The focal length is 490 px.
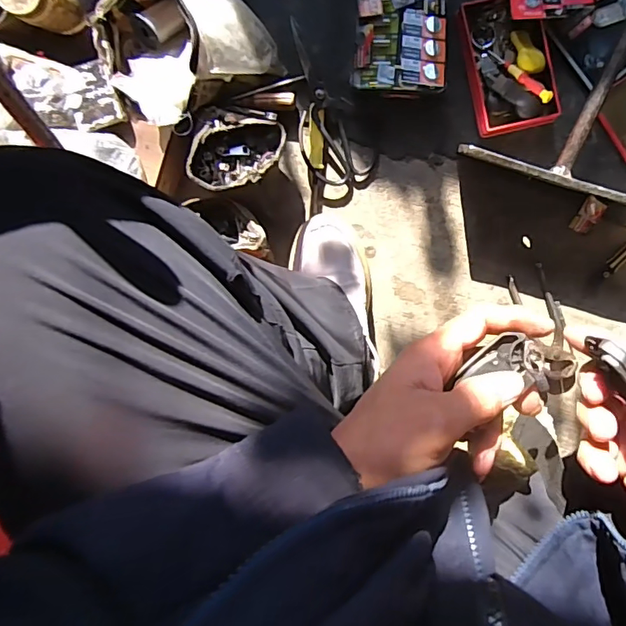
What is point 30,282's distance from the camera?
253 millimetres

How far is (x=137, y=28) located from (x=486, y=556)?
1.827ft

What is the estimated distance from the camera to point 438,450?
24.6 centimetres

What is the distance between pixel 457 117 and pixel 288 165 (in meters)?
0.22

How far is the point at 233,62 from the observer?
51.6 centimetres

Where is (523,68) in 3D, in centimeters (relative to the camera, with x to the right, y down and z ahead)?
(24.7, -28.8, 51.8)

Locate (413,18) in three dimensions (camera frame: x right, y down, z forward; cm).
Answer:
(11.8, -34.6, 53.1)

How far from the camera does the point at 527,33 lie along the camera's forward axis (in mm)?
517

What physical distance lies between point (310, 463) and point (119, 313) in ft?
0.40

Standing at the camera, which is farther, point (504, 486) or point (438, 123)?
point (438, 123)

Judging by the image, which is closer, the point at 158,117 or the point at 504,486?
the point at 504,486

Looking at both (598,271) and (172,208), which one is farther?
(598,271)

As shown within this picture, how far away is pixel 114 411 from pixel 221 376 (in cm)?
5.4

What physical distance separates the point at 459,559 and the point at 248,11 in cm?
56.5

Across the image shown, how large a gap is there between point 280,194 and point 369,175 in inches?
4.41

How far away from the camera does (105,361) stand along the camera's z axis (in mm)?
268

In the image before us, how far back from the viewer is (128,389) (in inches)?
10.71

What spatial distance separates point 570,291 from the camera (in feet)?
1.96

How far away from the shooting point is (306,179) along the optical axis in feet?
2.00

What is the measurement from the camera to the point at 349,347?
53.6cm

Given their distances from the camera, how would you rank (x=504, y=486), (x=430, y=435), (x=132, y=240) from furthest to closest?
1. (x=504, y=486)
2. (x=132, y=240)
3. (x=430, y=435)

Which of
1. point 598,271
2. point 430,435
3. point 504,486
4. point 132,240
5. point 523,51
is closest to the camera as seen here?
point 430,435

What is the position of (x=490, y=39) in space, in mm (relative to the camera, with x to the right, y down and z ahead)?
(213, -330, 534)
